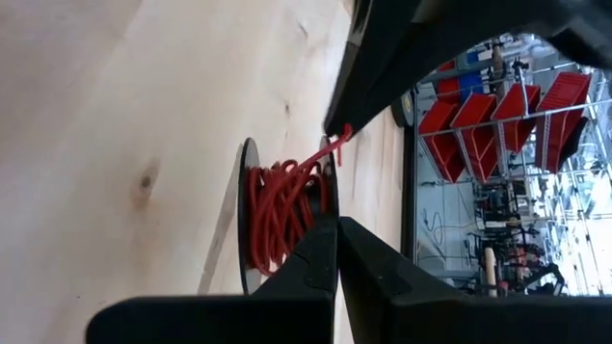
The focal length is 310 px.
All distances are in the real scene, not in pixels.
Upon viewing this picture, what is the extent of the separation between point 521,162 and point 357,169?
380.7cm

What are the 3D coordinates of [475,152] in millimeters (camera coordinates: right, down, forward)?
(1654, -187, 3020)

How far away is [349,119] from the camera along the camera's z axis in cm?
11.6

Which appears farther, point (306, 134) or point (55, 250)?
point (306, 134)

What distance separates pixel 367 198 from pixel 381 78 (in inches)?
11.88

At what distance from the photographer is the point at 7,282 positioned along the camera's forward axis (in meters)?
0.109

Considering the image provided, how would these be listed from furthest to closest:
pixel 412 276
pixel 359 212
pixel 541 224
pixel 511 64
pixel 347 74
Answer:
pixel 541 224
pixel 511 64
pixel 359 212
pixel 347 74
pixel 412 276

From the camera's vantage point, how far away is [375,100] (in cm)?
11.1

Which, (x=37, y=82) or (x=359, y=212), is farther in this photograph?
(x=359, y=212)

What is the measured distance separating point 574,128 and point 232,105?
3426mm

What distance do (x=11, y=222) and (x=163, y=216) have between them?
0.059 metres

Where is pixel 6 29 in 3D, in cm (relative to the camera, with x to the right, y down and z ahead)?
(-11.3, -5.4, 11.8)

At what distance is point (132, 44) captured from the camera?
0.158m

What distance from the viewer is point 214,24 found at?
0.206m

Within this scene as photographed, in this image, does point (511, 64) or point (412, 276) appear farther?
point (511, 64)

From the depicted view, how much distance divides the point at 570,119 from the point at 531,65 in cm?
75.2

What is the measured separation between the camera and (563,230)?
3.713m

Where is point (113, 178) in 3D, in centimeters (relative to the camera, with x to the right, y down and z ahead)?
(-8.9, 0.3, 14.3)

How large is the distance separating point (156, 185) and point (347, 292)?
0.119 meters

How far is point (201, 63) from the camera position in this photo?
7.65 inches

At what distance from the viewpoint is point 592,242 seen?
3495 millimetres

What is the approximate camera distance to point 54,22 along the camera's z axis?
13.0cm

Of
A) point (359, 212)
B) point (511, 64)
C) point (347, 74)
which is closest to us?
point (347, 74)
